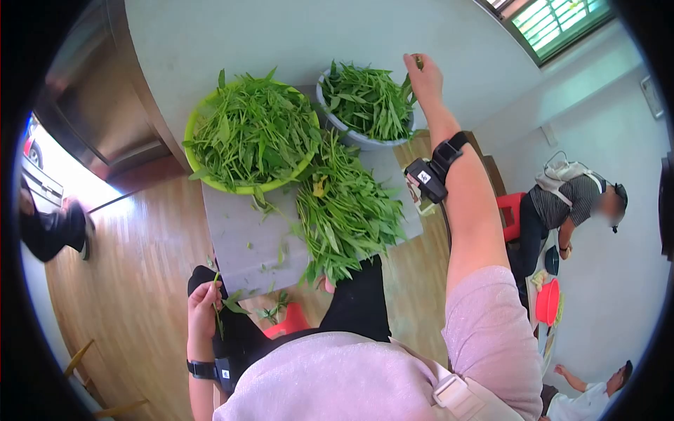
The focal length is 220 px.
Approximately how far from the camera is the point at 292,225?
0.490 metres

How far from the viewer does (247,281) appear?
425 millimetres

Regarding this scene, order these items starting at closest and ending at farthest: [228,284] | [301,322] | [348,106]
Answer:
1. [228,284]
2. [348,106]
3. [301,322]

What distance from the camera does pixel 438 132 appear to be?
297mm

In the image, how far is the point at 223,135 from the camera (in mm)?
320

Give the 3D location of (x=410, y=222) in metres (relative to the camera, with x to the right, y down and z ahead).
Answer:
(0.187, 0.049, 0.627)

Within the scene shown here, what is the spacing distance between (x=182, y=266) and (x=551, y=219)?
2005mm

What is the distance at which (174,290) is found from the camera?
2.060 ft

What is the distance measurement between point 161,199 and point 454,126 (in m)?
1.101

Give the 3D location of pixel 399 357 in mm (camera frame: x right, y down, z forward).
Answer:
(57, 169, 194)

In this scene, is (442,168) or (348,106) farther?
(348,106)

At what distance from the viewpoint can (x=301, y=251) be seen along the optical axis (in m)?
0.501

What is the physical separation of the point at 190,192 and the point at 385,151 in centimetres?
88.8

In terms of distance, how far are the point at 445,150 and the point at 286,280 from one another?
1.363 ft

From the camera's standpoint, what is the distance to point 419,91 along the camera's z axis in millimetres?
312

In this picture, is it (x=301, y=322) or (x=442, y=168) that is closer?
(x=442, y=168)

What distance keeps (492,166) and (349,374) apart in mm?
2115

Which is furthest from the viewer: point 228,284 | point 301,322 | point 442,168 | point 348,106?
point 301,322

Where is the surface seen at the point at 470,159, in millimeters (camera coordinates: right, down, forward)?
(171, -66, 264)

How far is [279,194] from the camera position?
507mm

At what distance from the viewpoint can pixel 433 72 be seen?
300 mm

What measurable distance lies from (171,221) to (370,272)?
857 mm
